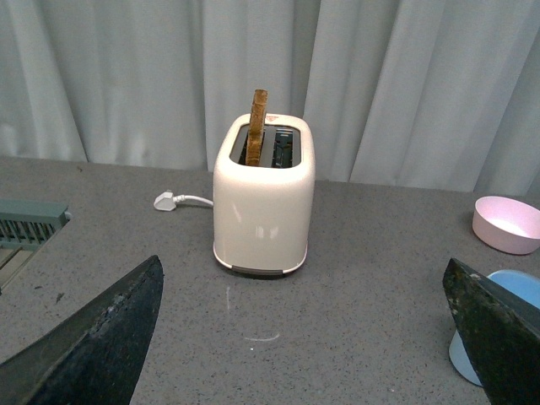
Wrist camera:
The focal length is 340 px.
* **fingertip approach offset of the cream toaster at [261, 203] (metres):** 0.273
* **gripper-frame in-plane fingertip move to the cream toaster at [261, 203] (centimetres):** left 2.0 / down 13.1
